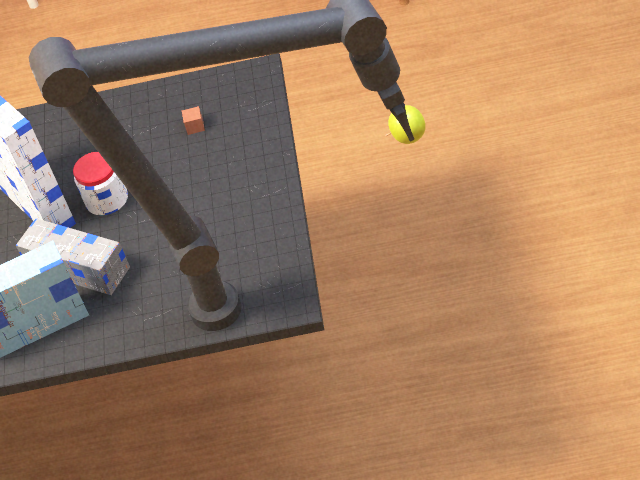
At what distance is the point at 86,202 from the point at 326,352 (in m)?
0.790

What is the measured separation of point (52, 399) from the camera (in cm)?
339.3

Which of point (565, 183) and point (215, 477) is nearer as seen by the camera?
point (215, 477)

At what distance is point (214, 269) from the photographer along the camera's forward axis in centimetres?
251.5

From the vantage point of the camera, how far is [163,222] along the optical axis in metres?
2.377

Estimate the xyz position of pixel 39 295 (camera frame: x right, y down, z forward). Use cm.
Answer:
(-49.6, 9.8, 257.3)

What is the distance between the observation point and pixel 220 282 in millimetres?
2549

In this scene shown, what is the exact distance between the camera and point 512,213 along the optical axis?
11.540 ft

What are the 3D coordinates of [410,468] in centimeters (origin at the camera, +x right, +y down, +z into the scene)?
(19.4, 48.9, 311.3)

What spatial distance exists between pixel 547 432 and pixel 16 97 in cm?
184.9

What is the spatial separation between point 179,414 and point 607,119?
4.281 feet

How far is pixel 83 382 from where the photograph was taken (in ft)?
11.187

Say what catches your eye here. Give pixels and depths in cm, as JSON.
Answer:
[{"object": "jar", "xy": [99, 185], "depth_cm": 275.5}, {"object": "box", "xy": [80, 254], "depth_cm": 266.2}]

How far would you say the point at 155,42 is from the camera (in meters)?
2.137

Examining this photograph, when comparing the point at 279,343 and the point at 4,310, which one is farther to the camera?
the point at 279,343

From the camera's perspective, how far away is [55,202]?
275.1cm

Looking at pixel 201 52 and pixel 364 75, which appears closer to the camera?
pixel 201 52

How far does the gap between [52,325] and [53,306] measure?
48 millimetres
